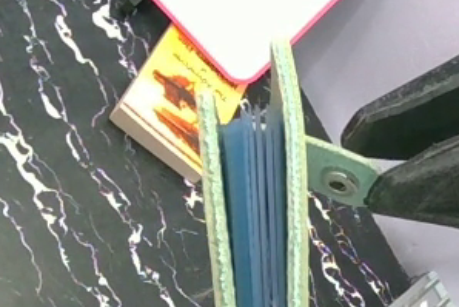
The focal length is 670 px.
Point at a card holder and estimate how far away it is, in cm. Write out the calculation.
Location: (254, 161)
Opposite edges: (216, 299), (307, 294)
Apparent span = √((307 − 216)² + (299 − 294)²) = 91 px
True span ≈ 1.5 cm
Distance from the camera = focal length × true span / apparent span = 670 × 1.5 / 91 = 11.0 cm
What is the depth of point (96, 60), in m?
0.655
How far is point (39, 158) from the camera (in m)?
0.578
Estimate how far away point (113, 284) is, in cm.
58.4
